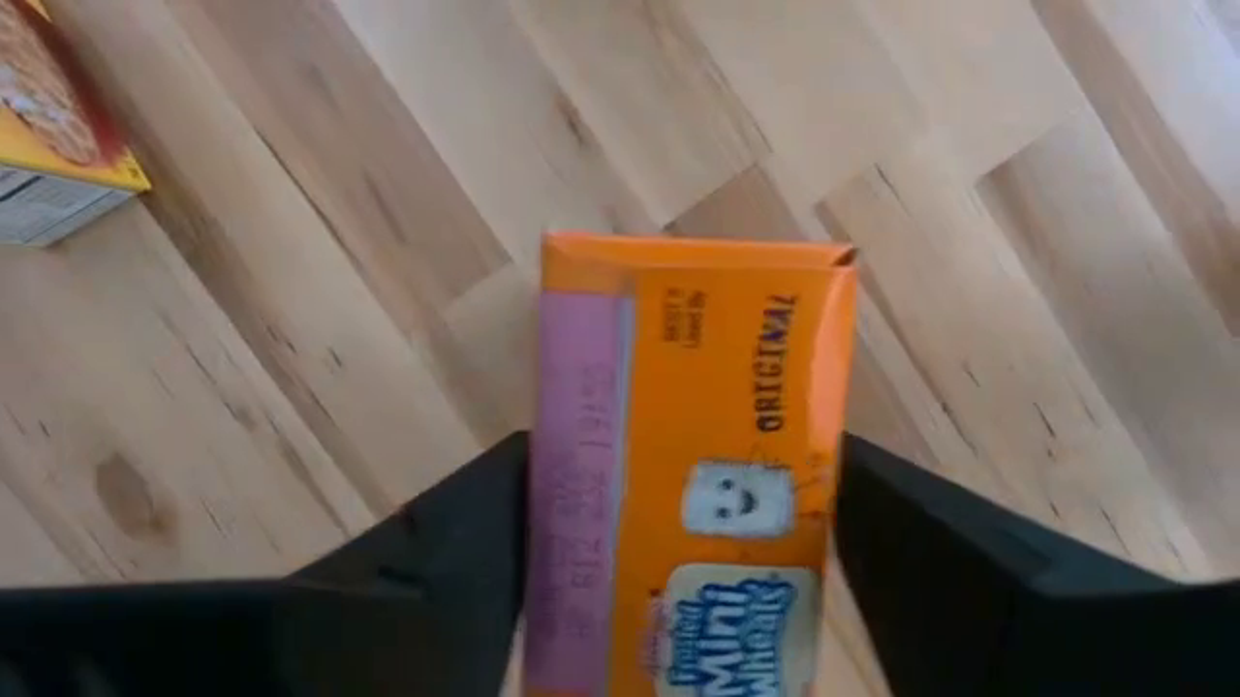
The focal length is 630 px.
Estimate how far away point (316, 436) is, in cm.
20.7
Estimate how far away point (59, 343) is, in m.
0.205
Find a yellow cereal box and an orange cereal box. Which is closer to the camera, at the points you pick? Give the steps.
Yellow cereal box: at (70, 173), depth ≈ 17.1 cm
Orange cereal box: at (694, 328), depth ≈ 8.2 cm
Depths: 8.2 < 17.1
Closer to the camera: orange cereal box
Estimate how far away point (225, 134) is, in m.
0.199
